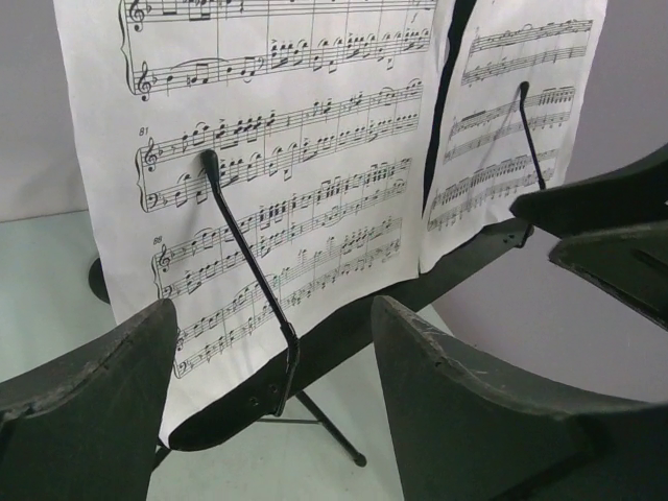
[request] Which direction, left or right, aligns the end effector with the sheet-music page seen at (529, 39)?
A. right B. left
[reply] A.
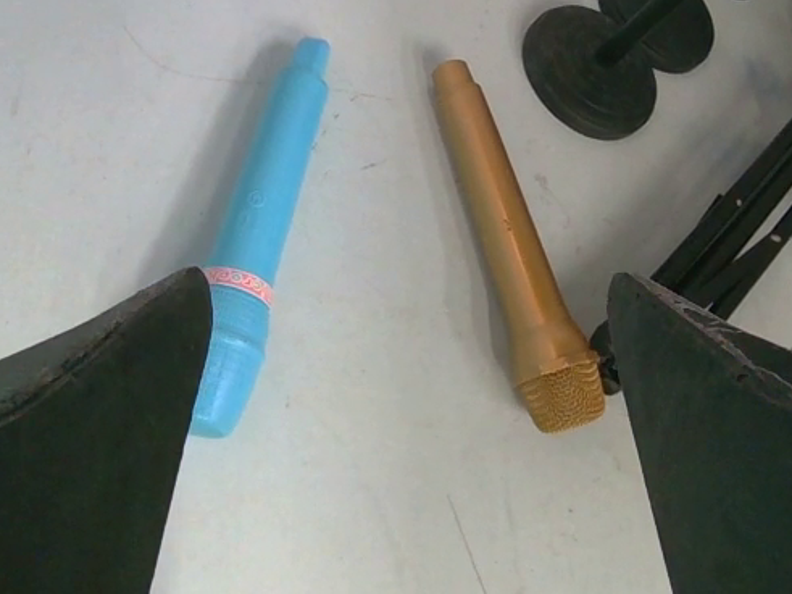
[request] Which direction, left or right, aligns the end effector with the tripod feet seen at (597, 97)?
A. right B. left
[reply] A.
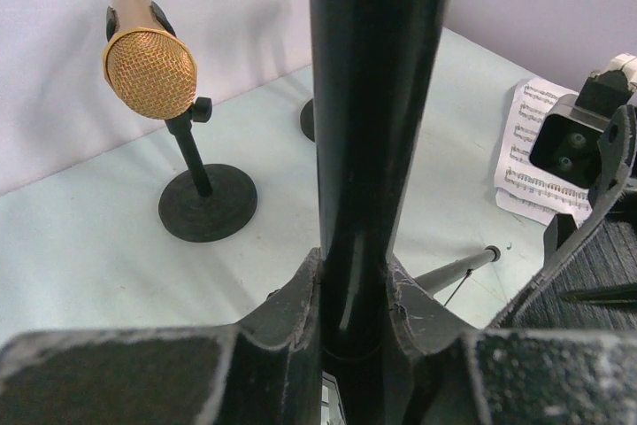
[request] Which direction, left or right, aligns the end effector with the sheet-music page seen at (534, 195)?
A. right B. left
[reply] A.
